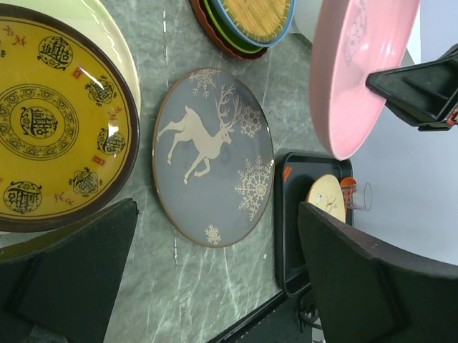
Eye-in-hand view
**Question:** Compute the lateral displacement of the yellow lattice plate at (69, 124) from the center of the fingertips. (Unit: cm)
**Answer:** left: 12.0cm

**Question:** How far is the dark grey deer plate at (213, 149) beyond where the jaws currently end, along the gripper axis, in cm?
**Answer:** around 16.1cm

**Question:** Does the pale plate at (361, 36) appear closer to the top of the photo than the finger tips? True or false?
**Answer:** true

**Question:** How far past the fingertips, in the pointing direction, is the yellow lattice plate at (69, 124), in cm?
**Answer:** around 8.6cm

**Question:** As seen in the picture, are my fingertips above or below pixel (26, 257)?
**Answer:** above

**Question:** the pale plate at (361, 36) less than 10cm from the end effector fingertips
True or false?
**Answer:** false

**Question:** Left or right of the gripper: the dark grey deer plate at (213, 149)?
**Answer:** left

